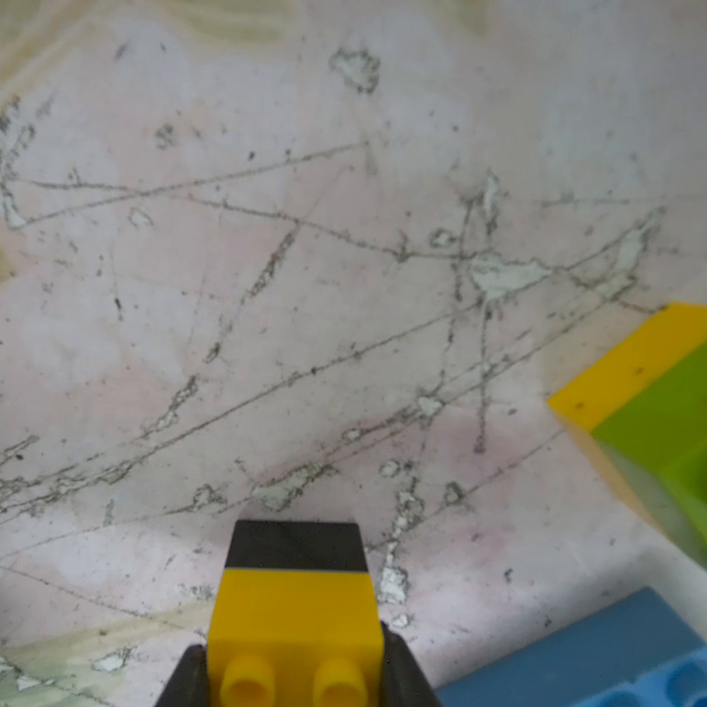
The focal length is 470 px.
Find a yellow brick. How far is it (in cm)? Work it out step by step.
Location: (295, 644)
Endpoints: (210, 680), (378, 685)
Size in the image = √((378 - 210)² + (685 - 680)²) = 168 px
Actual size ≈ 3.0 cm
Depth = focal length × actual size / size in the image = 470 × 3.0 / 168 = 8.4 cm
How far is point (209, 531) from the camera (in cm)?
11.6
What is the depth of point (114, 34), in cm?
8.9
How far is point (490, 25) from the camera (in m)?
0.084
